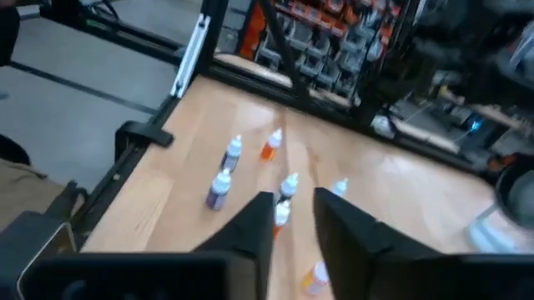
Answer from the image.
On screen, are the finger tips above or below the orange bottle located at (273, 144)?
Below
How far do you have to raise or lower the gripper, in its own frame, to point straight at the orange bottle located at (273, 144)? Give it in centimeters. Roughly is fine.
7 down
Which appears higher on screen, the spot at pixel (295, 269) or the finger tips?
The finger tips
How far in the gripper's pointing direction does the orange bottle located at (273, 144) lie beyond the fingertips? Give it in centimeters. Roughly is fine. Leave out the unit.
27
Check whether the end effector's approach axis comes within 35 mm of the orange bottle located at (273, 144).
No
